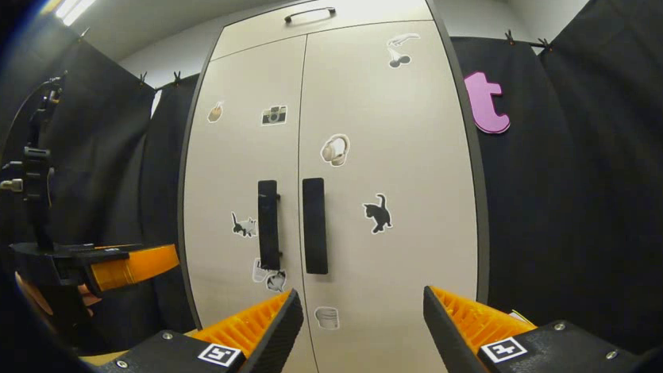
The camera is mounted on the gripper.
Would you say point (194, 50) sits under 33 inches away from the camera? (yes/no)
No
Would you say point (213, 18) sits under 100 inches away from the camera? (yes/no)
Yes
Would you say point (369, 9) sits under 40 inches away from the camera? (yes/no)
Yes
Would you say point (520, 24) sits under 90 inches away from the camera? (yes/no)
Yes
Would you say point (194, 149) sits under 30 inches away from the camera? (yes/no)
Yes
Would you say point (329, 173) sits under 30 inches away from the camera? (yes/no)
Yes
